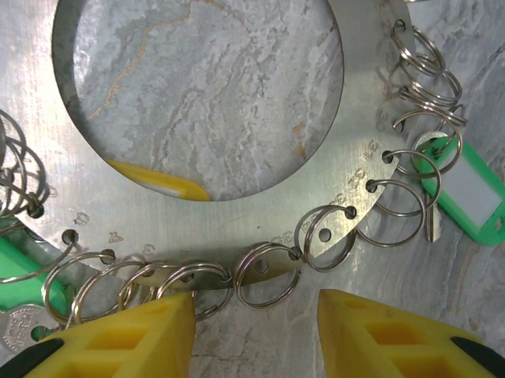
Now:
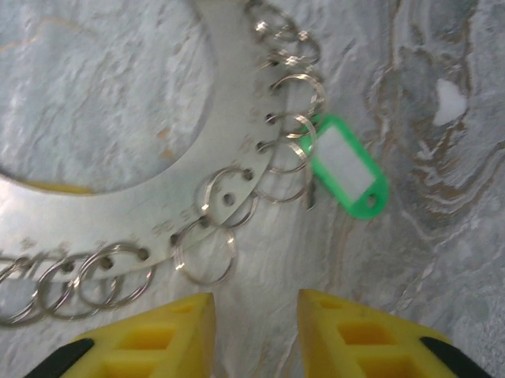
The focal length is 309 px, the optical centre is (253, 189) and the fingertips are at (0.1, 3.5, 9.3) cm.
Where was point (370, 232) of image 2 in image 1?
[496, 258]
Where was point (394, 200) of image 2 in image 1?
out of view
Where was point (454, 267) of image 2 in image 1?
out of view
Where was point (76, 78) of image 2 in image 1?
[219, 62]
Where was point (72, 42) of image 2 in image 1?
[219, 23]
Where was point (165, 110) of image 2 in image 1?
[303, 104]
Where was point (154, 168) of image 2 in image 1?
[285, 165]
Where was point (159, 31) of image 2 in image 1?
[305, 19]
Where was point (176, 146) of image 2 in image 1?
[309, 143]
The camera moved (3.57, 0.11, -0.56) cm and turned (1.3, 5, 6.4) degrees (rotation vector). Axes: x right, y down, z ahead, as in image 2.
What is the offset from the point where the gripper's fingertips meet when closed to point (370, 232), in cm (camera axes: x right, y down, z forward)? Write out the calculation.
Same point in image 1: (496, 258)
Lens distortion: small
Corrected for the turn = (496, 258) rotated by (-1.3, -5, -6.4) degrees = (462, 236)
Shift in x = 462 - 370 = 92 px
Pixels from centre = 462 - 253 = 209 px
Depth = (focal length × move right - pixels from centre × move ahead) / shift = (309 × 3.57 - 209 × (-0.56)) / 92 = (1103.13 - (-117.04)) / 92 = 1220.17 / 92 = 13.3 cm
Right of the camera = (x - centre x) × depth / focal length = (370 - 253) × 13.3 / 309 = 5.0 cm
Down from the camera = (y - centre y) × depth / focal length = (232 - 189) × 13.3 / 309 = 1.9 cm
Offset = (right, down, depth) - fingertips = (5.0, 1.9, 13.3) - (0.1, 3.5, 9.3) = (4.9, -1.6, 4.0) cm
If I closed now, would that point be between the fingertips? no
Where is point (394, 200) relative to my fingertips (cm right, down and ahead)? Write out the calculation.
Same point in image 1: out of view, so can't triangulate
Depth ≈ 13.2 cm
Right of the camera = (x - centre x) × depth / focal length = (394 - 253) × 13.2 / 309 = 6.0 cm
Down from the camera = (y - centre y) × depth / focal length = (200 - 189) × 13.2 / 309 = 0.5 cm
Offset = (right, down, depth) - fingertips = (6.0, 0.5, 13.2) - (0.1, 3.5, 9.3) = (5.9, -3.0, 3.9) cm
If I closed now, would that point be between the fingertips? no
